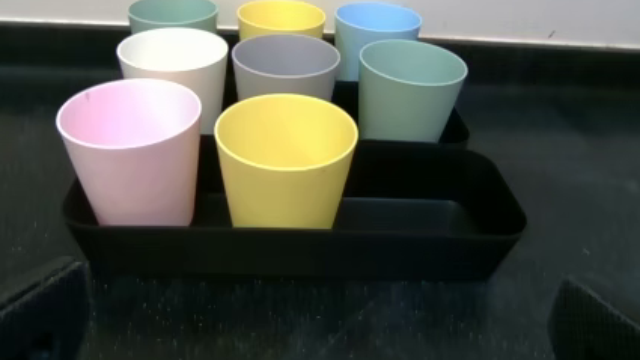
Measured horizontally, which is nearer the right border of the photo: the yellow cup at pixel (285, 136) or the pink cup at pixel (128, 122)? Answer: The yellow cup
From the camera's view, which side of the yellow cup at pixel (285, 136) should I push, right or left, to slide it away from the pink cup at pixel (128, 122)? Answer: Left
